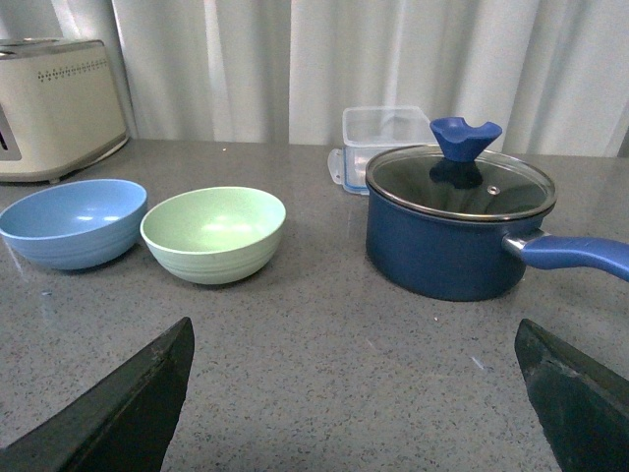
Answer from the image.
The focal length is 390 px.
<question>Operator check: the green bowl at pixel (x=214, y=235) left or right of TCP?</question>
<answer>left</answer>
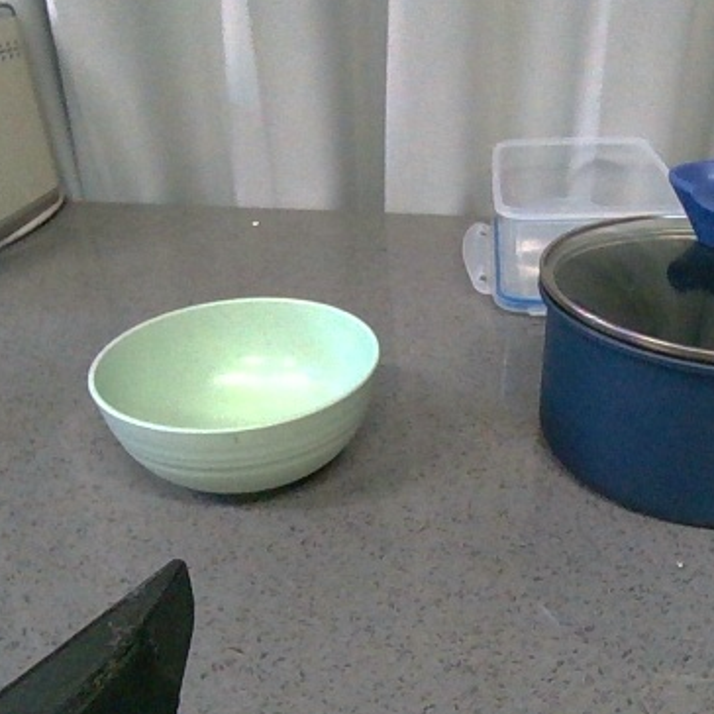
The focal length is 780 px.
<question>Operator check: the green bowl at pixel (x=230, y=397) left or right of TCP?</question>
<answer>left</answer>
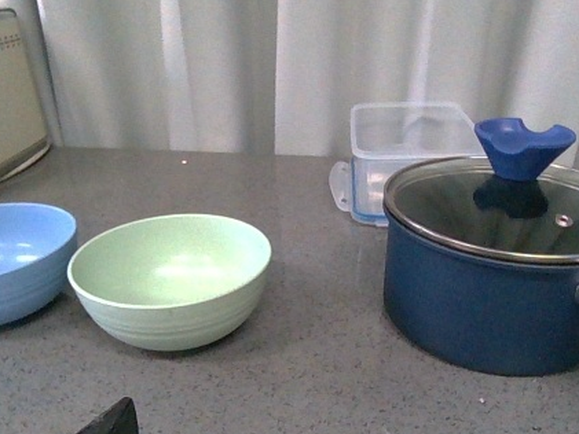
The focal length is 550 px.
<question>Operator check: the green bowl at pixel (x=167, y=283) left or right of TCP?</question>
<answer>left</answer>
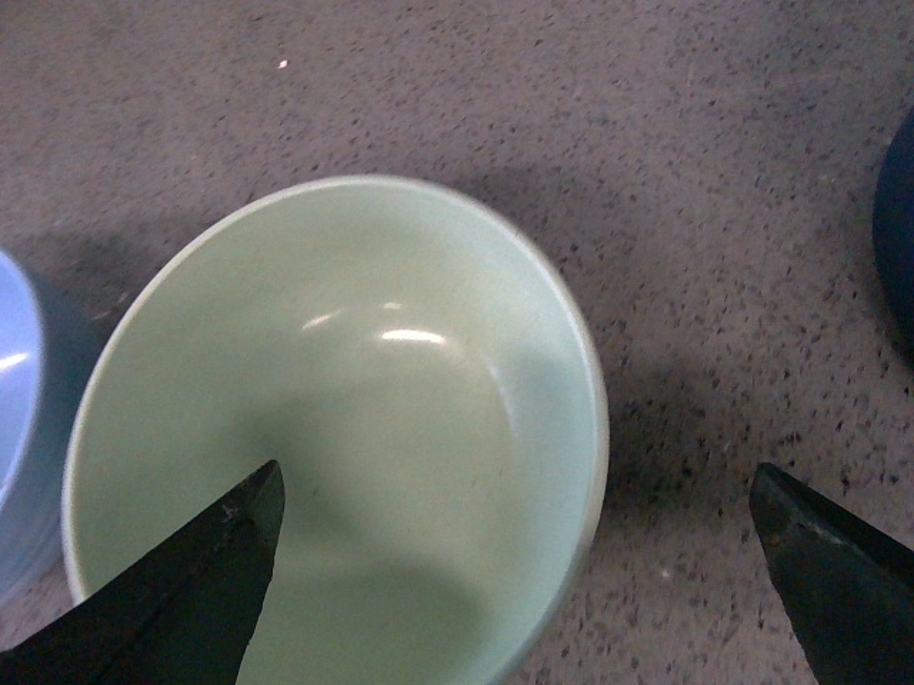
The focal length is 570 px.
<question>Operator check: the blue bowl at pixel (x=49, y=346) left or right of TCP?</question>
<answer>left</answer>
